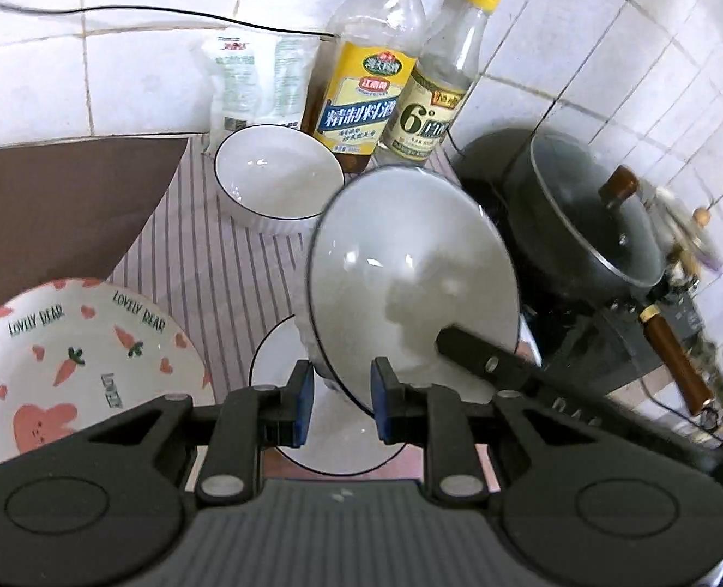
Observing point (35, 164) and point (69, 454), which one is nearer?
point (69, 454)

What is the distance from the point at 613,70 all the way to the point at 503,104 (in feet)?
0.66

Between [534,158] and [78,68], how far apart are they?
0.52 metres

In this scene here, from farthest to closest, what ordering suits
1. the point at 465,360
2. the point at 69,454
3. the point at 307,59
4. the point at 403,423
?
the point at 307,59, the point at 465,360, the point at 403,423, the point at 69,454

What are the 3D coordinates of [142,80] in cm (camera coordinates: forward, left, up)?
(33.5, 22.6, 21.9)

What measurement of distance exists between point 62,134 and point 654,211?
985mm

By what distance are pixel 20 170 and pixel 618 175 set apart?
2.350 ft

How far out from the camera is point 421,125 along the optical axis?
16.45 inches

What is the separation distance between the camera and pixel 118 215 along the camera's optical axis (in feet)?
1.14

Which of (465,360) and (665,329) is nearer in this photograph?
(465,360)

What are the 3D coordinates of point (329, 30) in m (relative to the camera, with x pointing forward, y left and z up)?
(0.340, 0.029, 0.259)

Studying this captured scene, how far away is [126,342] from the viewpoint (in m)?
0.27

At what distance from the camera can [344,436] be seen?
0.32m

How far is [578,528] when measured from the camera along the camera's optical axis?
0.05m

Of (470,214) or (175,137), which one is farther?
(175,137)

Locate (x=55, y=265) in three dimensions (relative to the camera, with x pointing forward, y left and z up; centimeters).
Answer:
(30.0, 28.4, 2.3)

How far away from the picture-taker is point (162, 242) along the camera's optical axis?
35.2 cm

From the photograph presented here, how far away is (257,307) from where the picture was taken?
0.36 metres

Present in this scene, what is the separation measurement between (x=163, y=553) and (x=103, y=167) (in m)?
0.45

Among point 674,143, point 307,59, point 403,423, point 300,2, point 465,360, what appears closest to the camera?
point 403,423

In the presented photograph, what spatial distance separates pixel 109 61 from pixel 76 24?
5.9 cm

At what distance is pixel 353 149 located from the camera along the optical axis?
1.411 feet

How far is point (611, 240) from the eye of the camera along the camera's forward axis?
45.2 centimetres
